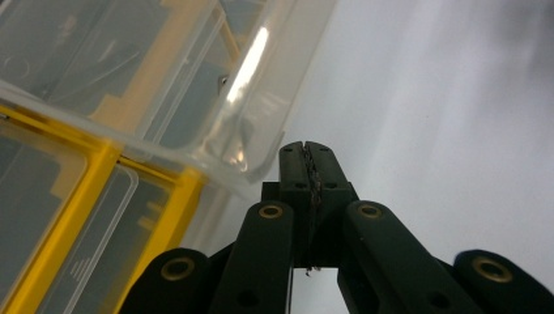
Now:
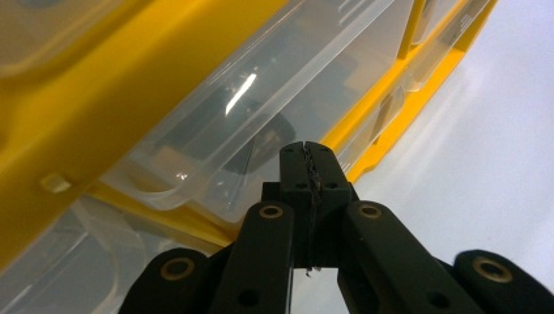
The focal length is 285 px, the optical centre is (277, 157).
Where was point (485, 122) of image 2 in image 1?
[332, 23]
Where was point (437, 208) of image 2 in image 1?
[307, 102]
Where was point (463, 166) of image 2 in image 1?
[321, 63]
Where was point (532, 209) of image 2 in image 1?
[376, 80]
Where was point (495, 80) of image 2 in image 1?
out of view
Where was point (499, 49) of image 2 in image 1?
out of view
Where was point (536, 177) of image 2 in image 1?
[375, 54]
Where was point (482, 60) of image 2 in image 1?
out of view
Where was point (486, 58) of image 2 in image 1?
out of view
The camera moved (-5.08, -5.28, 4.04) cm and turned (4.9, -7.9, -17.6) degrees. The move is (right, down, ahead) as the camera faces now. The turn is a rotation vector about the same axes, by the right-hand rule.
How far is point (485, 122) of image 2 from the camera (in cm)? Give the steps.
Match in image 1: (332, 23)
Lens distortion: small
Without the rotation = (332, 23) rotated by (-4.9, 7.9, 17.6) degrees = (406, 75)
Shift in x = 406 - 485 = -79 px
Pixels from centre = 406 - 277 = 129 px
Depth = (focal length × move right - pixels from centre × move ahead) / shift = (285 × (-5.08) - 129 × 4.04) / (-79) = (-1447.8 - 521.16) / (-79) = -1968.96 / (-79) = 24.9 cm
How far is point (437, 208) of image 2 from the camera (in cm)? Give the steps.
Match in image 1: (307, 102)
Lens distortion: small
Without the rotation = (307, 102) rotated by (-4.9, 7.9, 17.6) degrees = (358, 143)
Shift in x = 358 - 437 = -79 px
Pixels from centre = 358 - 277 = 81 px
Depth = (focal length × move right - pixels from centre × move ahead) / shift = (285 × (-5.08) - 81 × 4.04) / (-79) = (-1447.8 - 327.24) / (-79) = -1775.04 / (-79) = 22.5 cm
